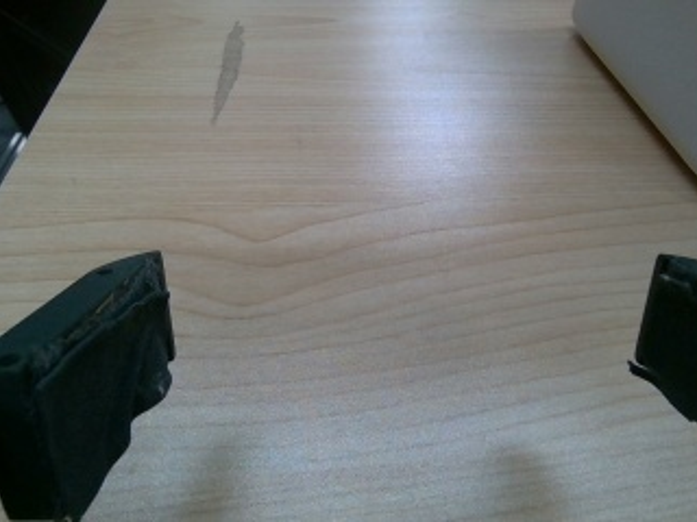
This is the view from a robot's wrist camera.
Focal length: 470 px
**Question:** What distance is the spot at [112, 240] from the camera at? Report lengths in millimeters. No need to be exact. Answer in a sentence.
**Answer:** Judging by eye, the spot at [112, 240] is 146mm from the camera.

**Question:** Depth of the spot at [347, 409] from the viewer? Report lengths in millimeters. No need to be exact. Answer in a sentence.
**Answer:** Looking through the camera, the spot at [347, 409] is about 115mm away.

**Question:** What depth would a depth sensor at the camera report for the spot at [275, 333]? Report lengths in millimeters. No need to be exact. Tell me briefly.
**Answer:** From the lens, the spot at [275, 333] is about 128mm away.

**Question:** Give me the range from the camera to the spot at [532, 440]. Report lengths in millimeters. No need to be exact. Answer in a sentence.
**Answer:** The distance from the camera to the spot at [532, 440] is 112mm.

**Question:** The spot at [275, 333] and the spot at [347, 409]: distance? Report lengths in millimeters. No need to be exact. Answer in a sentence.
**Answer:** Between the spot at [275, 333] and the spot at [347, 409], the distance is 29mm.

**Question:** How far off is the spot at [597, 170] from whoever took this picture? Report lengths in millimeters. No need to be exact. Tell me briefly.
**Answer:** From the lens, the spot at [597, 170] is about 182mm away.

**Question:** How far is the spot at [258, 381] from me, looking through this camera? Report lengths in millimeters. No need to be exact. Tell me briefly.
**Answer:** The camera is separated from the spot at [258, 381] by 118mm.

